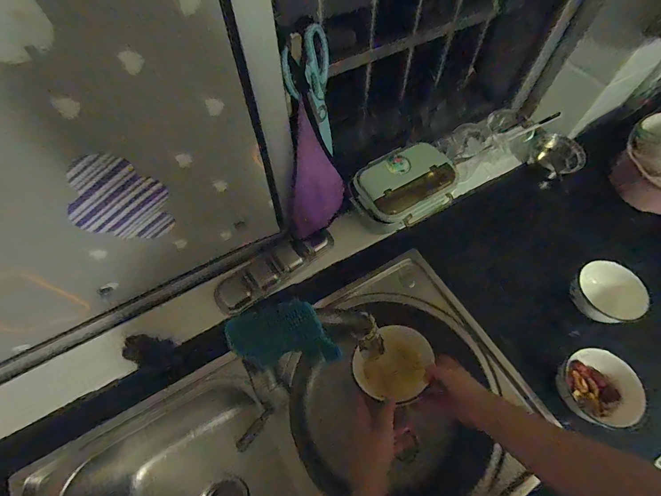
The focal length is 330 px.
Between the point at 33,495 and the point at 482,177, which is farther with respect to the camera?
the point at 482,177

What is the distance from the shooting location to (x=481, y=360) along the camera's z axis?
23.38 inches

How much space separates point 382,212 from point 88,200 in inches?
19.26

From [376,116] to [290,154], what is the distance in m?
0.32

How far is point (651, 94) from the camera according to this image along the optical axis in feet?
2.67

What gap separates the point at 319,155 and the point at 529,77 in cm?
65.1

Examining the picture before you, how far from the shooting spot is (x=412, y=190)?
67.7cm

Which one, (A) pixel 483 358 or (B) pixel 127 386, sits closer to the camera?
(A) pixel 483 358

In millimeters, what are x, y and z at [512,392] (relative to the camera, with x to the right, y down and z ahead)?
(313, 248, 560)

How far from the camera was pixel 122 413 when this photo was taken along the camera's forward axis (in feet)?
2.13

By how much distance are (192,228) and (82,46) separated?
288 millimetres

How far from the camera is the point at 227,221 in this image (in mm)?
580

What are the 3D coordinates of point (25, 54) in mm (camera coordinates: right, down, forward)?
(-262, -166, 279)

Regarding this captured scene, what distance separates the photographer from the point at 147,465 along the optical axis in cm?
65.8

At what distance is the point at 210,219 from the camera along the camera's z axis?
1.798ft

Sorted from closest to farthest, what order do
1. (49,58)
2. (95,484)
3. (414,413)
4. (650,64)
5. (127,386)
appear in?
(49,58) → (414,413) → (95,484) → (127,386) → (650,64)

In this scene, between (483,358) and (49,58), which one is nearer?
(49,58)

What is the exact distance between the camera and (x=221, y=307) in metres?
0.63

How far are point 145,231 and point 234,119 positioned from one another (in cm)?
22.5

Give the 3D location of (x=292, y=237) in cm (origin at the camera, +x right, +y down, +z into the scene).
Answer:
(-8.0, -2.3, 67.7)

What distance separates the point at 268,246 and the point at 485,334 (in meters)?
0.45

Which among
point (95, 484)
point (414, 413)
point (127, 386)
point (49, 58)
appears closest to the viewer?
point (49, 58)

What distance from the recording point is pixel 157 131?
39.0 cm
